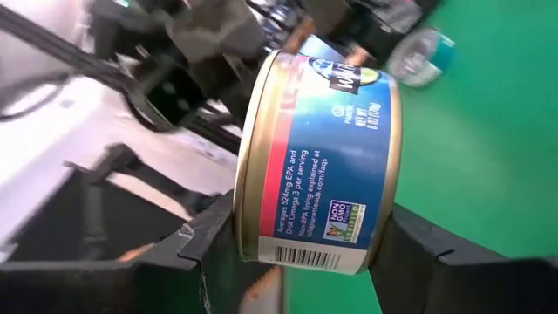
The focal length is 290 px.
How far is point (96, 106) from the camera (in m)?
3.117
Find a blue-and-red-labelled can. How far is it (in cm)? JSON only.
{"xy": [318, 171], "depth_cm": 7.6}
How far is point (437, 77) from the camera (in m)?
0.401
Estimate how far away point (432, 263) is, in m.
0.061
